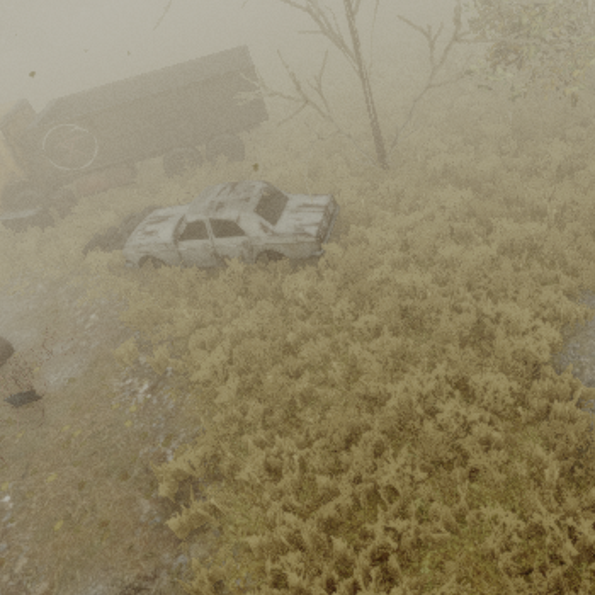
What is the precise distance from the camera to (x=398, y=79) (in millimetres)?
17206

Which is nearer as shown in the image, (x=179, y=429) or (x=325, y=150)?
(x=179, y=429)

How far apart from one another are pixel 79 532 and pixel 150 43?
3244cm

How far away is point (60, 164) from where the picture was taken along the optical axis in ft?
46.3

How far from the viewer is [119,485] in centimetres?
751

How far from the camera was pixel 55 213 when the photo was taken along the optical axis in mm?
14459

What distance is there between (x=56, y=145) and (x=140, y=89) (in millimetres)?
3365

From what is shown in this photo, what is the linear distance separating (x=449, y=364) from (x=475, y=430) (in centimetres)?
112

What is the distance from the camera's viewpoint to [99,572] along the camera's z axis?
6630 millimetres

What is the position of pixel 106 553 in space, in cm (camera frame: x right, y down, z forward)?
(-224, 298, 679)

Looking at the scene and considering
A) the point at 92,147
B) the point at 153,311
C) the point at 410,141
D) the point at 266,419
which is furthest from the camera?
the point at 92,147

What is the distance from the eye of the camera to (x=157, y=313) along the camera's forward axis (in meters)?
9.97

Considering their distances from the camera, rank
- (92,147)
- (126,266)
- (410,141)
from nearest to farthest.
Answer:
(126,266)
(410,141)
(92,147)

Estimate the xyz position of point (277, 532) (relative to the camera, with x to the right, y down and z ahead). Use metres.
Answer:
(-0.20, 2.48, 6.08)

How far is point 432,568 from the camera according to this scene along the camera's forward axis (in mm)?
5620

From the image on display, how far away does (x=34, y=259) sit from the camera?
13.2 meters

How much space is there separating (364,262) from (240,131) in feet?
25.1

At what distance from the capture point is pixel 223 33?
29934 millimetres

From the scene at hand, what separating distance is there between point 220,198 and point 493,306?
562 centimetres

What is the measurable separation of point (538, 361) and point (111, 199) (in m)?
11.4

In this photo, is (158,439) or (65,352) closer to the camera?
(158,439)

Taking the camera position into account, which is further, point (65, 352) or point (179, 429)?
point (65, 352)

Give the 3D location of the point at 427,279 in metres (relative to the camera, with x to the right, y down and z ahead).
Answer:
(2.04, -0.31, 8.46)
